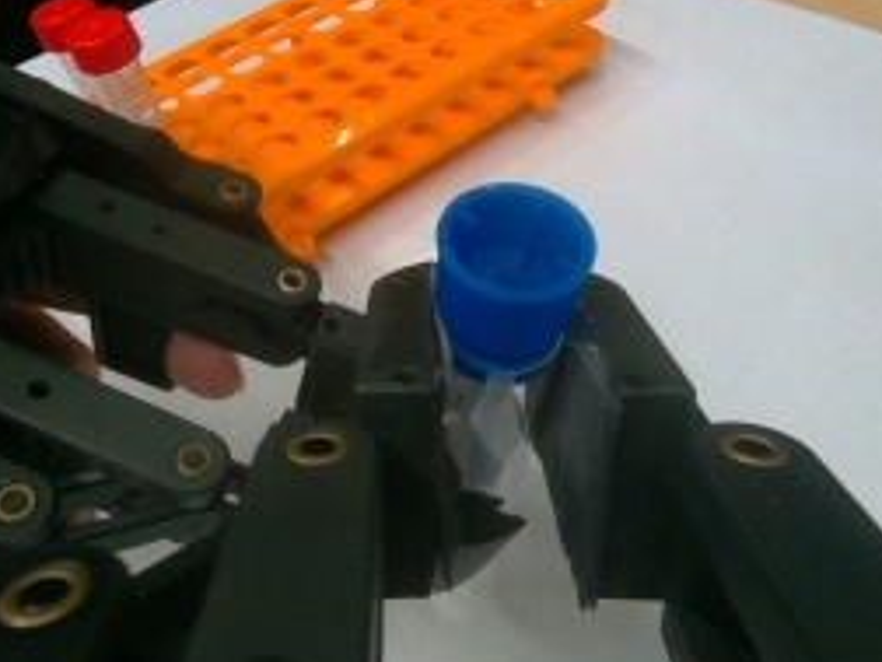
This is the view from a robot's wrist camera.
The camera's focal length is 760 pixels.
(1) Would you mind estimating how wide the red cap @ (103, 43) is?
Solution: In reality, the red cap @ (103, 43) is 0.019 metres wide.
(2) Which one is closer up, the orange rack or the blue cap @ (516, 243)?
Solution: In the comparison between the orange rack and the blue cap @ (516, 243), the closer to the camera is the blue cap.
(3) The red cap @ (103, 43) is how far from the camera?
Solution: From where the picture was taken, the red cap @ (103, 43) is about 0.228 metres away.
